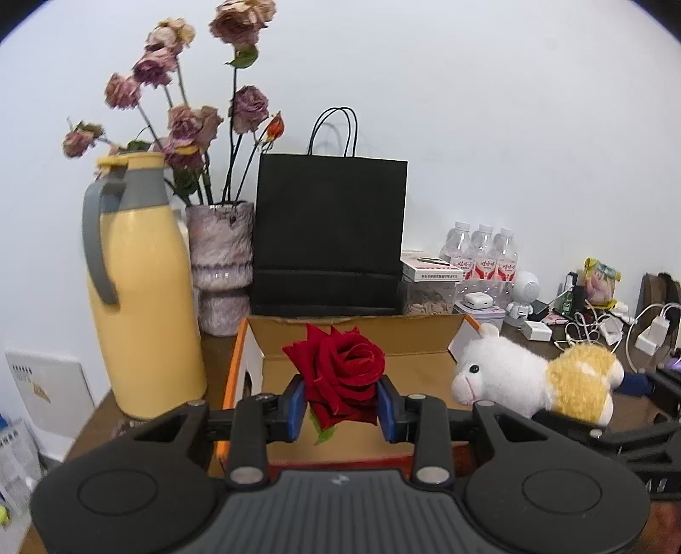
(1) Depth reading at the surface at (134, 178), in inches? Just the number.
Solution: 10.3
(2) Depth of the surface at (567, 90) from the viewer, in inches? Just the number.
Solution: 21.0
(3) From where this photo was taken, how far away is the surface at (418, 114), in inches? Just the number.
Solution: 21.8
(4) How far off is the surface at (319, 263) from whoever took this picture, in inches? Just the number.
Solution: 21.2
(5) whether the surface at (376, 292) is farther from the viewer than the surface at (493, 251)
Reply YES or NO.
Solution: NO
